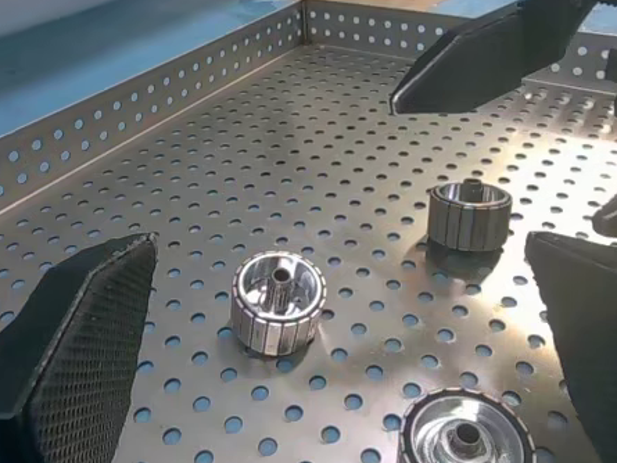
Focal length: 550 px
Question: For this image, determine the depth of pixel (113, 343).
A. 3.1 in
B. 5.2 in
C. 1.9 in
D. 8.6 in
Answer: A

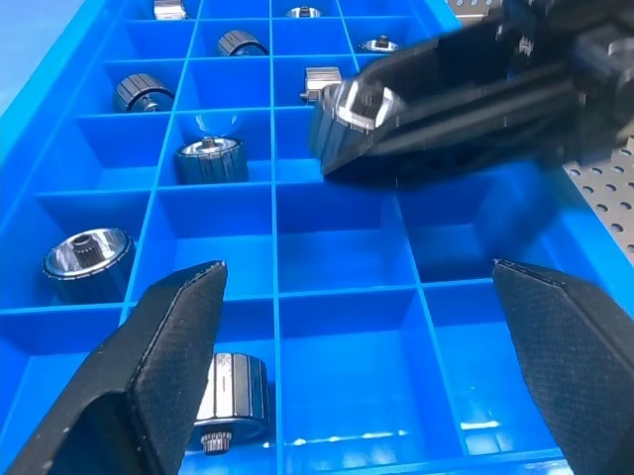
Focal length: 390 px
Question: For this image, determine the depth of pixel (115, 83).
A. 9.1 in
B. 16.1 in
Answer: A

